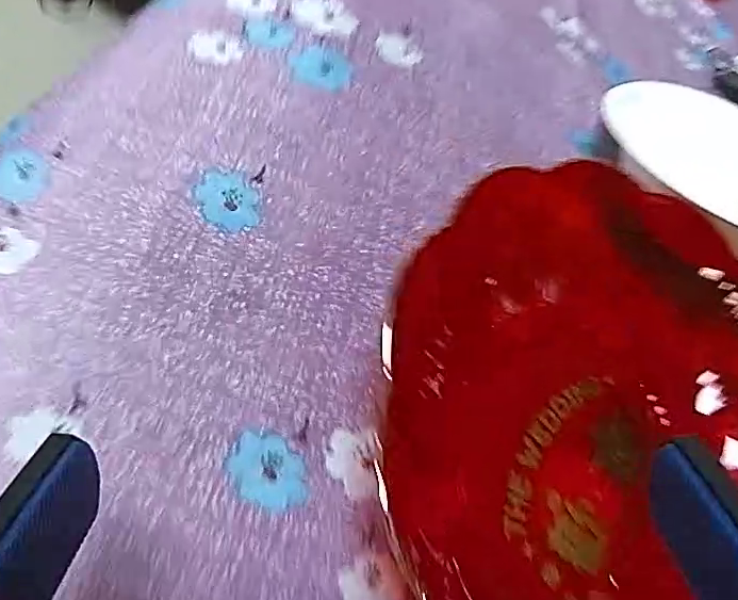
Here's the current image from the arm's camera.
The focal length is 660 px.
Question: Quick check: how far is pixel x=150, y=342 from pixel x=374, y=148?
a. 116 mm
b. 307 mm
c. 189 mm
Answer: a

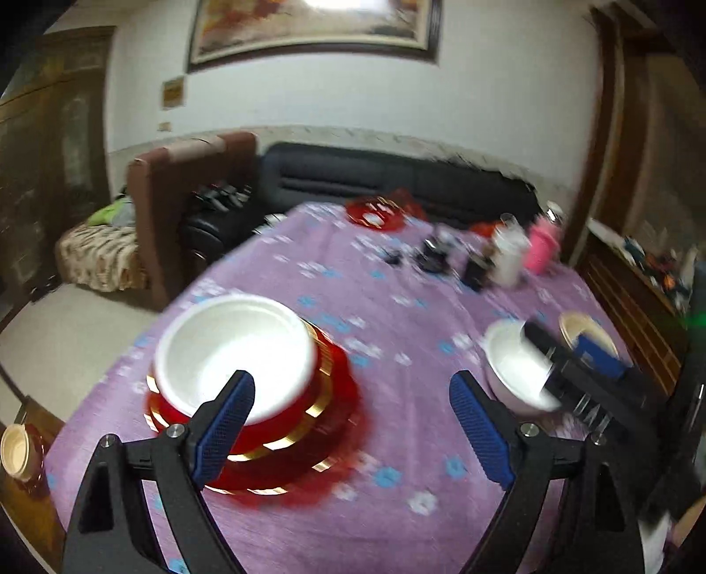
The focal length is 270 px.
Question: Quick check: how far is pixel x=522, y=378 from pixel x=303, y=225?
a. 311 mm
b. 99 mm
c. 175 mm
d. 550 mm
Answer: d

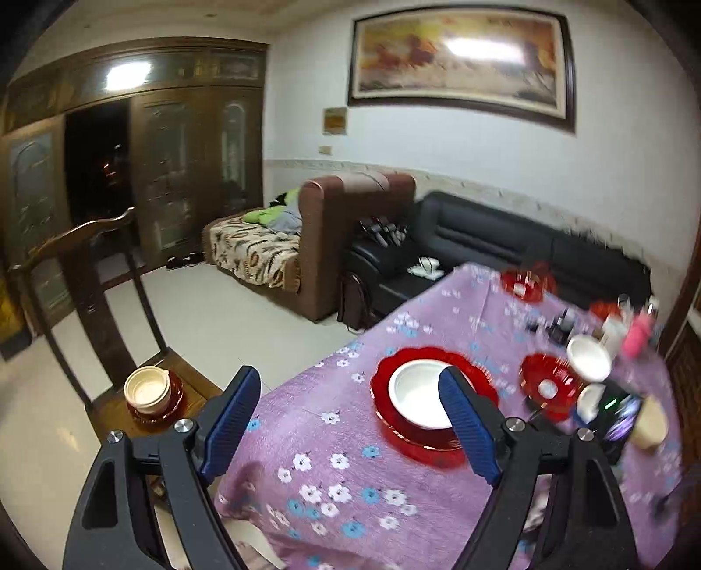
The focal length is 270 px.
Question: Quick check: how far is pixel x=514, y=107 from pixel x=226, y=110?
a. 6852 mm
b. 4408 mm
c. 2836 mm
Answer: c

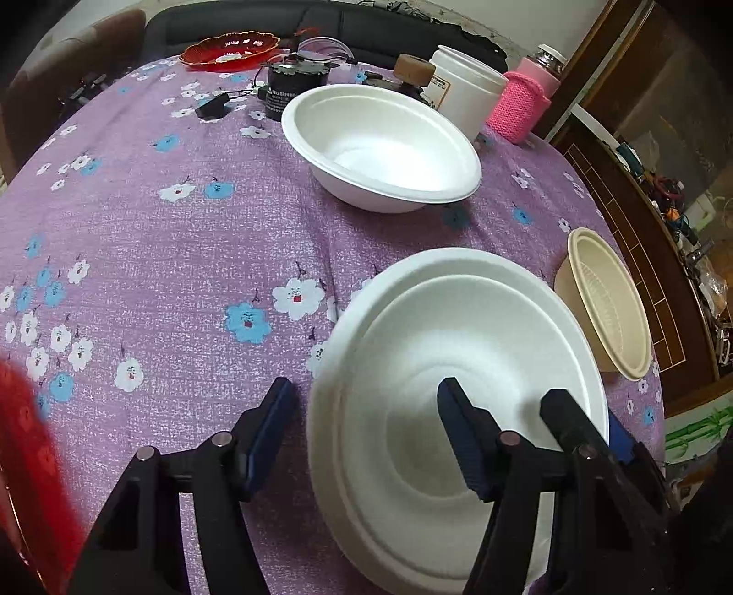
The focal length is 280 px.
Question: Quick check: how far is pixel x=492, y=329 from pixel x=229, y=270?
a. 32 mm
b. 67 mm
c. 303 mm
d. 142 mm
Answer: d

